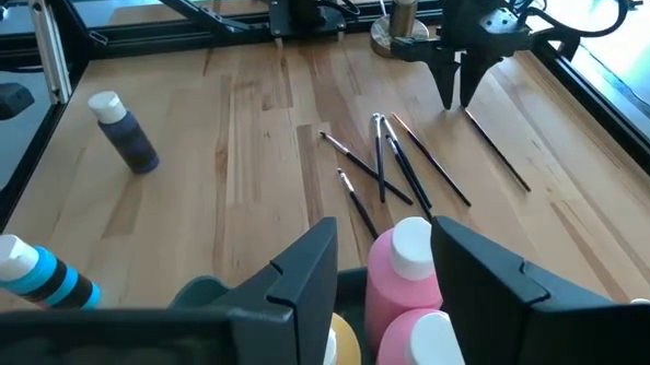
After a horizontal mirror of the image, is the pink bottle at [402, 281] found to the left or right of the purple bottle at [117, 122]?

Left

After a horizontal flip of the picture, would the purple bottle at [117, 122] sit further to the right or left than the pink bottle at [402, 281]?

Right

